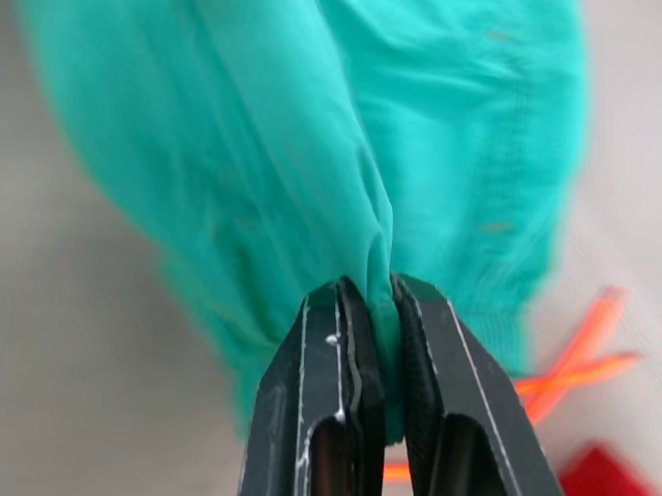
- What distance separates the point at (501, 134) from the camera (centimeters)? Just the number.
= 21.3
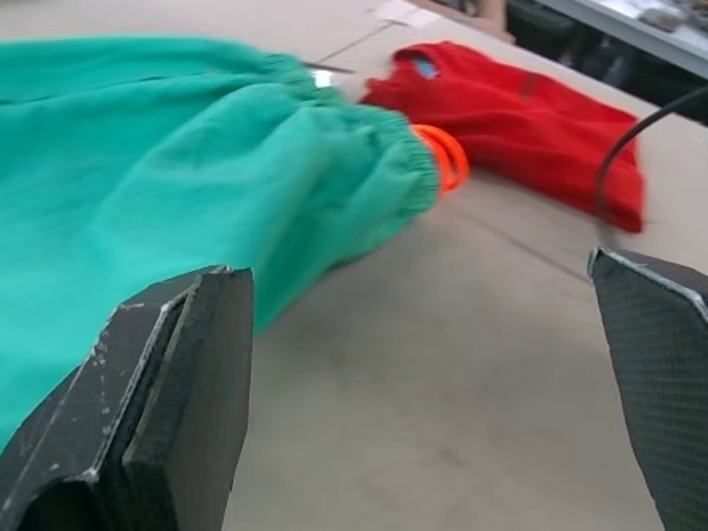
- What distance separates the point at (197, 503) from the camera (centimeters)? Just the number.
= 6.7
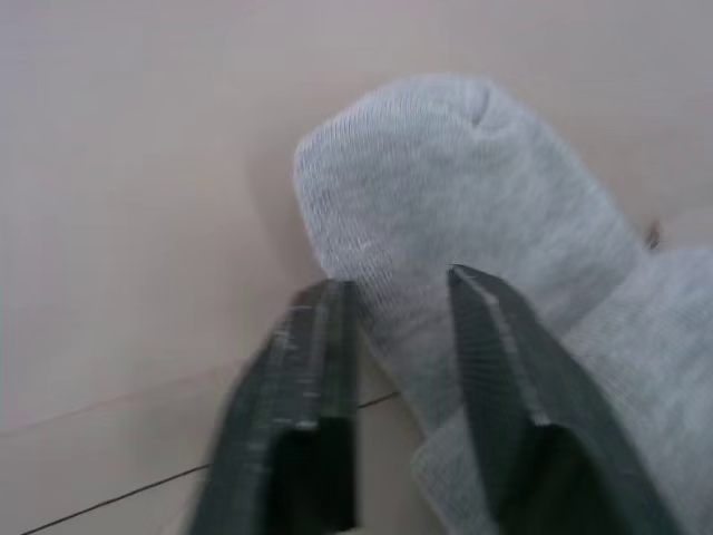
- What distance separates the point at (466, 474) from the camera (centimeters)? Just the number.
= 8.6
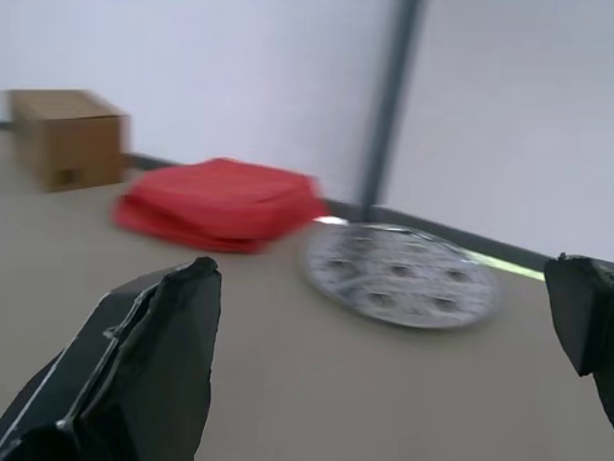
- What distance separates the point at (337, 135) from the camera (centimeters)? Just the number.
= 81.9
